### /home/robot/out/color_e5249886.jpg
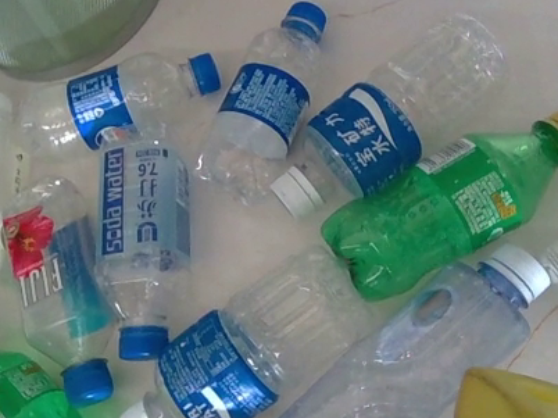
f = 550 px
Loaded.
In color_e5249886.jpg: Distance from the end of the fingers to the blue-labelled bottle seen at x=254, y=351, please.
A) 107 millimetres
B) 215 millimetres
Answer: B
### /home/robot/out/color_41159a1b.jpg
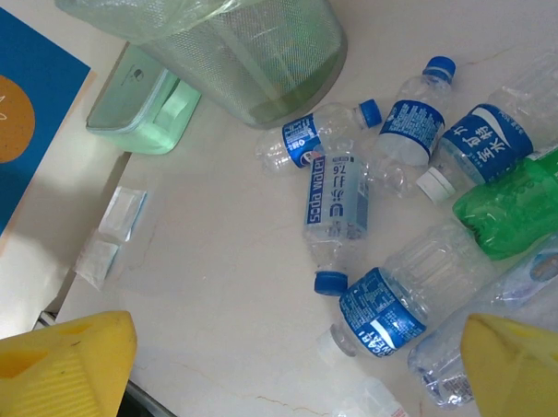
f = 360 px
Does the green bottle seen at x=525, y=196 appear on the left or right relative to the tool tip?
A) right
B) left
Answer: A
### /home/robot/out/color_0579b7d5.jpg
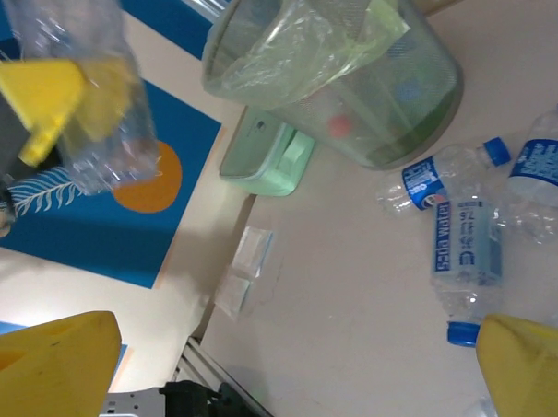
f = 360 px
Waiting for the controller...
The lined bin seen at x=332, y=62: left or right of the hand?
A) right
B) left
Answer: A
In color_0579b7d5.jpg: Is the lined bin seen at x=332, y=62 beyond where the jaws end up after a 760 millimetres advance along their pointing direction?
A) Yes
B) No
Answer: B
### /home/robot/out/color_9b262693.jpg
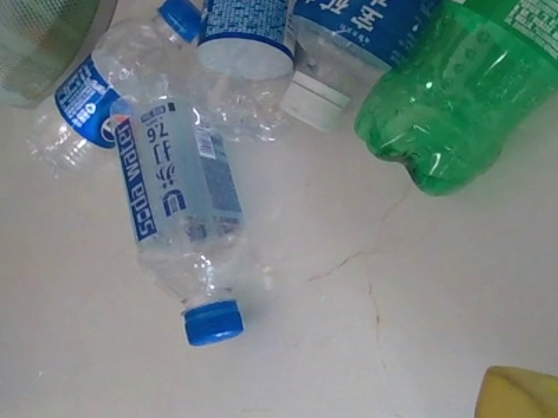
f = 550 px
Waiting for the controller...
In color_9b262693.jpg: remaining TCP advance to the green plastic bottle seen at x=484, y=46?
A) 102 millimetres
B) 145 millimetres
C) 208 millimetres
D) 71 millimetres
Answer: B
